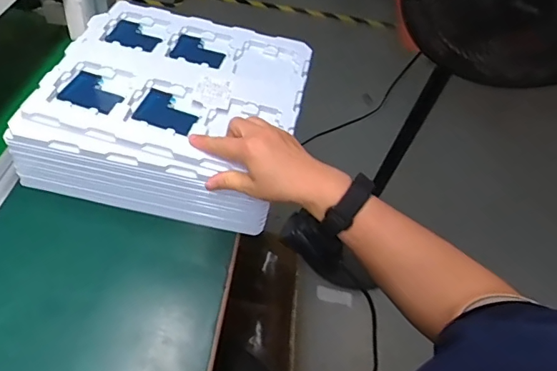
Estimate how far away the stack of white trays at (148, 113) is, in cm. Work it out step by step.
Endpoints: (46, 74), (295, 129)
Physical span ≈ 36.0 cm
Span in the image = sqrt((295 - 46)^2 + (129 - 74)^2) = 255 px
Focal length ≈ 460 px
Distance from the camera = focal length * physical span / span in the image = 460 * 36.0 / 255 = 64.9 cm
